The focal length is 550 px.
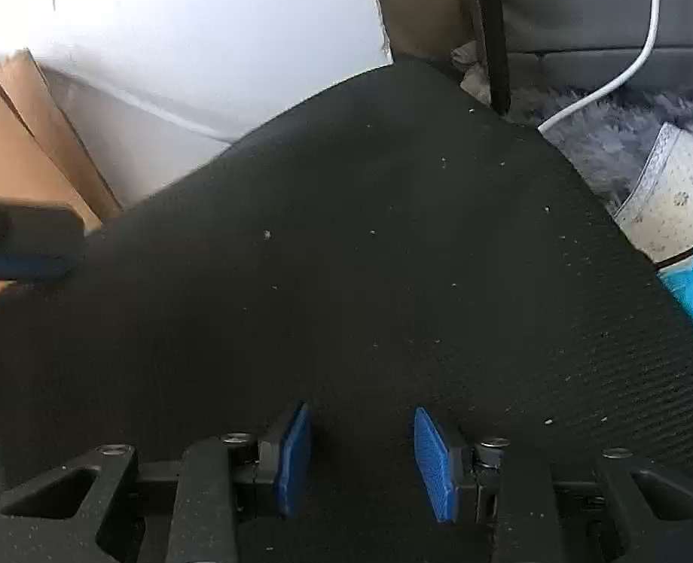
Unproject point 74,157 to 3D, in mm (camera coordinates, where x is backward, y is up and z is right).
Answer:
(-339, 83, -183)

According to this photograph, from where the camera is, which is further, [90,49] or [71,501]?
[90,49]

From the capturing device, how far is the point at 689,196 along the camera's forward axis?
0.35 meters

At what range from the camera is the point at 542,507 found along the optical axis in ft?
0.23

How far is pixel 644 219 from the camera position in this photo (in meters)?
0.35

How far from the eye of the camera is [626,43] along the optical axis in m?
0.47

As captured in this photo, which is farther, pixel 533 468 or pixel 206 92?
pixel 206 92

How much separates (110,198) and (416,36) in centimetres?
39.1

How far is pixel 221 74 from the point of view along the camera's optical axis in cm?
34.3

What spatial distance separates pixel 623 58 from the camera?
476mm

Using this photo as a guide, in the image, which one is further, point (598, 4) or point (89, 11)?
point (598, 4)

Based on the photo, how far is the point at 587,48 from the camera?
0.49 metres

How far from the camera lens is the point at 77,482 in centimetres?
8.0

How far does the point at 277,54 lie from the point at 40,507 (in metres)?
0.33

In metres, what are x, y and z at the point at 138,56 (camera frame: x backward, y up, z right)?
(-0.325, 0.145, -0.136)

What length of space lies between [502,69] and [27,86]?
0.44m

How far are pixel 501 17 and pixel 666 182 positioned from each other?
244 millimetres
